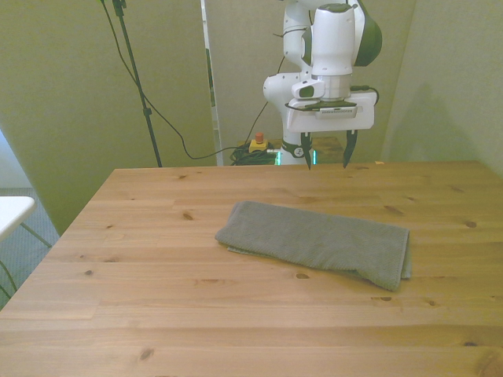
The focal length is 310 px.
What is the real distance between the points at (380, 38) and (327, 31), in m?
0.167
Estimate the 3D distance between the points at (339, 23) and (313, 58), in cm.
8.2
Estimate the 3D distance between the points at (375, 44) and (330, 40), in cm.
14.5
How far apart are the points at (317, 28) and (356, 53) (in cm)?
13.0
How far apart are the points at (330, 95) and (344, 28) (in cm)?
12.6
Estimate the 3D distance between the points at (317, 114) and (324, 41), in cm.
15.1
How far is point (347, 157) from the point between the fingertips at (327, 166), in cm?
5.4
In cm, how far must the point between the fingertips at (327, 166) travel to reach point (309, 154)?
6.3
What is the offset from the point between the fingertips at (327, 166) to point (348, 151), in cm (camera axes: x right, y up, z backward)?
4.3, 3.5, 3.2
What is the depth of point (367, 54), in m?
0.693
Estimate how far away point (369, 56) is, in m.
0.697
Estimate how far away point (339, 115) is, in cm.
69.4
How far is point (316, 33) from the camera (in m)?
0.621
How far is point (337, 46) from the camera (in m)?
0.607
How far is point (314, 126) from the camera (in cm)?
70.6
